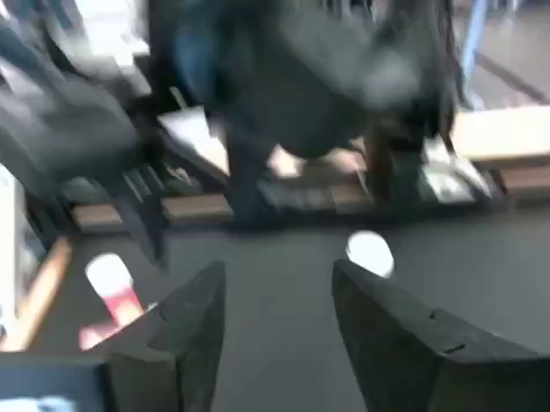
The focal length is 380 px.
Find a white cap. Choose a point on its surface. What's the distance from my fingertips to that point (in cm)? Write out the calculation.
Where the fingertips would meet: at (278, 274), depth ~ 10.9 cm
White cap: at (108, 273), depth ~ 27.5 cm
Ahead = object depth - fingertip depth = 27.5 - 10.9 = 16.6 cm
Right of the fingertips ~ -10.9 cm
Down from the fingertips ~ 2.8 cm
Straight-line distance = sqrt(ahead**2 + right**2 + down**2) = sqrt(16.6**2 + (-10.9)**2 + 2.8**2) = 20.1 cm
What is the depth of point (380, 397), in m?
0.077
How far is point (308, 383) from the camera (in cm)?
25.8
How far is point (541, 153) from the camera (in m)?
0.397
